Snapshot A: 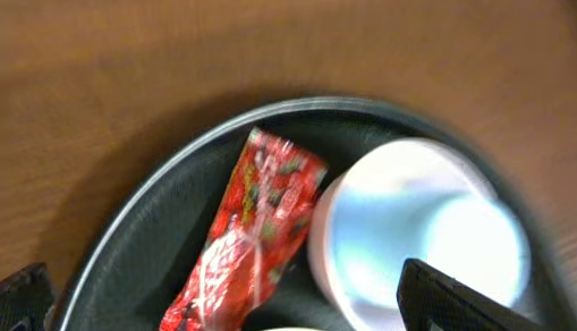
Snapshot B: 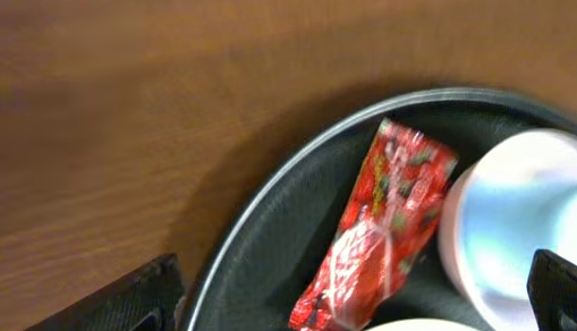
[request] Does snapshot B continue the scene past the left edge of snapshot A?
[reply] yes
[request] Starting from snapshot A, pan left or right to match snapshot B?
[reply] left
